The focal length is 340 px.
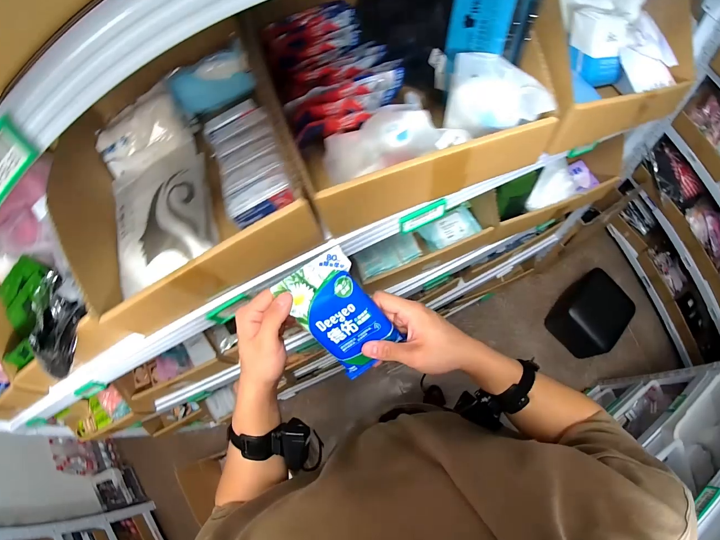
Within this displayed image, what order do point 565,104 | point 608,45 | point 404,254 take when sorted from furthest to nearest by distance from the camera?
1. point 404,254
2. point 608,45
3. point 565,104

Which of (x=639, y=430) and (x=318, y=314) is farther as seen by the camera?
(x=639, y=430)

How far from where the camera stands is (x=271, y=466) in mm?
372

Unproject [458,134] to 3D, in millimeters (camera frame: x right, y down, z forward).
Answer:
(113, -161, 367)

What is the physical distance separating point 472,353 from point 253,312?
242 millimetres

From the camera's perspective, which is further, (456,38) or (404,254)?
(404,254)

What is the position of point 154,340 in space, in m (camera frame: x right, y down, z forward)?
(-0.297, 0.100, 0.417)

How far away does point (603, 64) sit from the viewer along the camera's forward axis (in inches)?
15.83

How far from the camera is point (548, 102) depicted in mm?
319

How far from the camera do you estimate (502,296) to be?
159.4 centimetres

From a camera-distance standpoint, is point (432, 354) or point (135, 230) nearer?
point (432, 354)

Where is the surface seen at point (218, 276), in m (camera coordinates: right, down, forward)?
(-0.166, 0.008, 0.375)

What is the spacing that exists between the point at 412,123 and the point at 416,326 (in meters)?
0.229

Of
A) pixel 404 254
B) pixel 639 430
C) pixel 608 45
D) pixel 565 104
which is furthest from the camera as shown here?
pixel 639 430

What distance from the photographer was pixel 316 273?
34.0 centimetres

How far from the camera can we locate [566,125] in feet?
1.149

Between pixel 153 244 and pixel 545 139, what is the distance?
20.81 inches

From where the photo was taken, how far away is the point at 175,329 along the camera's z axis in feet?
1.364

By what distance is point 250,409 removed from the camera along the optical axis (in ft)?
1.166

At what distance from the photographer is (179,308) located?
393mm

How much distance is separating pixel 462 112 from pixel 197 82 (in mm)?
420

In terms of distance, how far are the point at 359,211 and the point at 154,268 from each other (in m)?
0.273

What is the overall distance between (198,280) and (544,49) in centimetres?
49.3
